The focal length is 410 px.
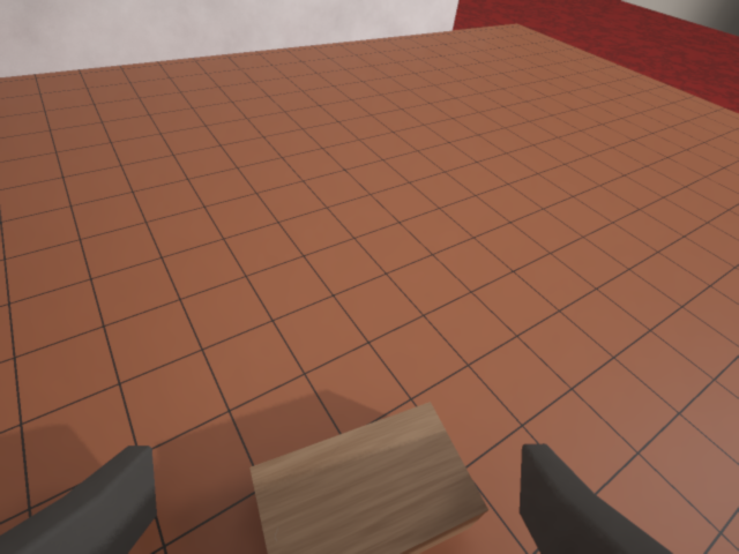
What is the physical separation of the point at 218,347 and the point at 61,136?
0.198 metres

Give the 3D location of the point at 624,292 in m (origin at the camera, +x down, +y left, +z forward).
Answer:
(0.008, -0.126, 0.203)

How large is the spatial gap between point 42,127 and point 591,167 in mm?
365

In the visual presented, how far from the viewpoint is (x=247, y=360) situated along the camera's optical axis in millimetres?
157

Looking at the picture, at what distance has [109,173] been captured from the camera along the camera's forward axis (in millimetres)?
232

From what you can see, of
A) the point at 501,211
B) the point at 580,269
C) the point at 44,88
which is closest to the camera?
the point at 580,269

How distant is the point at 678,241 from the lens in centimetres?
23.7

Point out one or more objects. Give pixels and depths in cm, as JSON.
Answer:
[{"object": "block", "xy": [368, 491], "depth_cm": 11.1}]

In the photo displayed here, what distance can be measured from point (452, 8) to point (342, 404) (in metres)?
0.675

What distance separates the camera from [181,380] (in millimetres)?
149

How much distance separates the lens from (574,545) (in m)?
0.086

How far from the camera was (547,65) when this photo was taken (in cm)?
43.7

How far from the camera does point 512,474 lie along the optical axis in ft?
0.449

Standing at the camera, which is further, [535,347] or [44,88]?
[44,88]

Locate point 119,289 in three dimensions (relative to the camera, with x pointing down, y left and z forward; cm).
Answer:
(0.5, 10.7, 17.6)

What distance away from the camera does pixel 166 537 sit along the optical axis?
116mm

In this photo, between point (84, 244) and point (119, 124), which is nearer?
point (84, 244)

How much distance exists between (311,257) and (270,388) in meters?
0.071
